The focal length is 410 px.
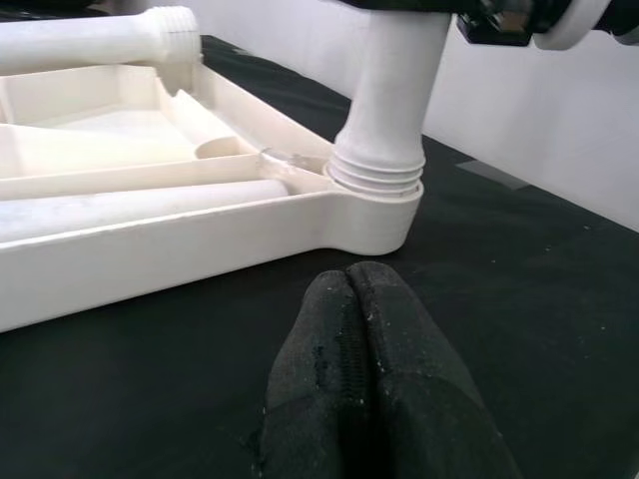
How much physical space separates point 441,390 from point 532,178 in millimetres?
394

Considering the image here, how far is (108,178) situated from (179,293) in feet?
0.229

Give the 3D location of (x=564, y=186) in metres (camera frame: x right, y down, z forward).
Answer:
(0.221, -0.051, 0.374)

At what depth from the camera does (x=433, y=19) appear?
182 mm

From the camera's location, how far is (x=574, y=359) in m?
0.204

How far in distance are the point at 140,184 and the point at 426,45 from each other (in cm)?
15.8

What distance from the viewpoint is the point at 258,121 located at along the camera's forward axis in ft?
1.082

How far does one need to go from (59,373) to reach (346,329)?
0.465 feet

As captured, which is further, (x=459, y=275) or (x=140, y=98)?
(x=140, y=98)

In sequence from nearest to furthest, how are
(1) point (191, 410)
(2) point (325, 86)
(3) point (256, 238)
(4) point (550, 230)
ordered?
(1) point (191, 410)
(3) point (256, 238)
(4) point (550, 230)
(2) point (325, 86)

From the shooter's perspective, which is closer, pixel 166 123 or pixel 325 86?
pixel 166 123

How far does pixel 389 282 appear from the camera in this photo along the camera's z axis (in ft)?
0.257

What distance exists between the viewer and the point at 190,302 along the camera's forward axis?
0.644 ft

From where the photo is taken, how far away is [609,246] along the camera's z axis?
0.316 meters

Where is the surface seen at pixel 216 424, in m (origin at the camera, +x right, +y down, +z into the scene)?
(-0.039, 0.067, 0.148)

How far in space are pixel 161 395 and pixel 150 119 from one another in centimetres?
28.6

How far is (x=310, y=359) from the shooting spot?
0.208ft

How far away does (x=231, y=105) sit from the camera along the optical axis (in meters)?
0.363

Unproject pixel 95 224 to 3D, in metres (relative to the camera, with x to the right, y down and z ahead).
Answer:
(-0.102, -0.008, 0.182)

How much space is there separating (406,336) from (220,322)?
140 millimetres

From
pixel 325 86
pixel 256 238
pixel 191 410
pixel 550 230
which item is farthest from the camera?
pixel 325 86

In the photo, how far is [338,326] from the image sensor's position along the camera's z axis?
0.070m

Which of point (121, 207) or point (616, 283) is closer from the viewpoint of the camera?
point (121, 207)
